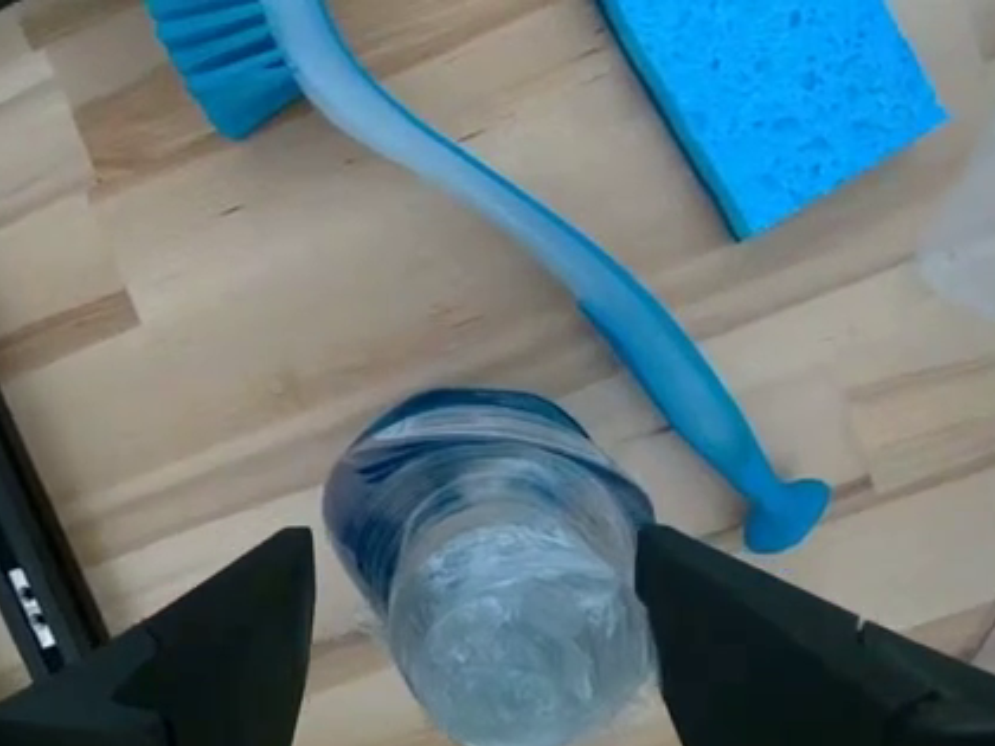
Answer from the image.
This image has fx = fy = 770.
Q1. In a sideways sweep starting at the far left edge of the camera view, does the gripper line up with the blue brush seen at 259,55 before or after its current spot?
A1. Before

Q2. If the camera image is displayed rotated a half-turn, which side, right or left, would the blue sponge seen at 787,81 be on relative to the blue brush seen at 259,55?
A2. Left

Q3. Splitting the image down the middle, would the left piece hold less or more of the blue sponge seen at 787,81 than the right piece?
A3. Less

